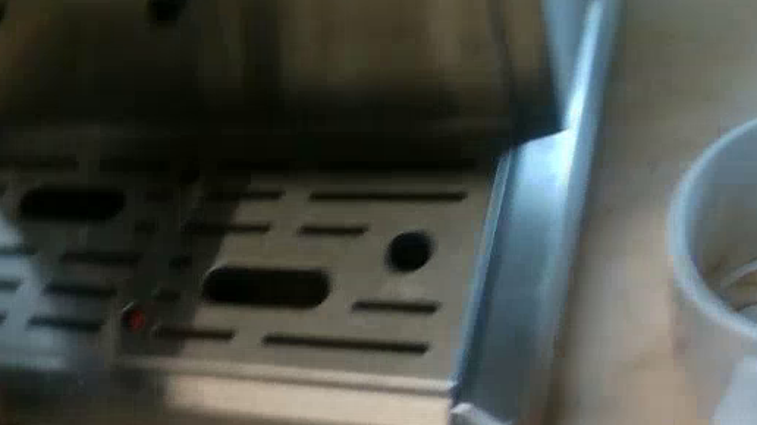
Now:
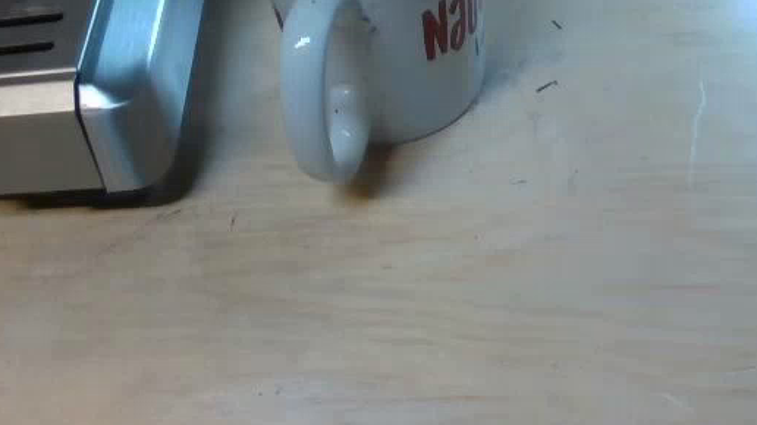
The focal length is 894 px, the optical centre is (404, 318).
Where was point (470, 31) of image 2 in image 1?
out of view
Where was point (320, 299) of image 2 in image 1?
out of view
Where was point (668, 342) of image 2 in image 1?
out of view
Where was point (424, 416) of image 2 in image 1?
out of view
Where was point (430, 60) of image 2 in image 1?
out of view
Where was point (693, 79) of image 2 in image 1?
out of view
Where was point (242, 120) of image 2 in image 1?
[602, 395]
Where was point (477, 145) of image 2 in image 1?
out of view
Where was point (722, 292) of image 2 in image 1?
out of view
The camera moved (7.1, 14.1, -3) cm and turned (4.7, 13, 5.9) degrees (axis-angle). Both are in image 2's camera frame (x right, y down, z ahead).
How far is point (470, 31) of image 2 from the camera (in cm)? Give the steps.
Same point in image 1: out of view, so can't triangulate
Depth by eye ≈ 34.6 cm
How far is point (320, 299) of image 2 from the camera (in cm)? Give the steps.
Same point in image 1: out of view, so can't triangulate
Depth by eye ≈ 33.4 cm
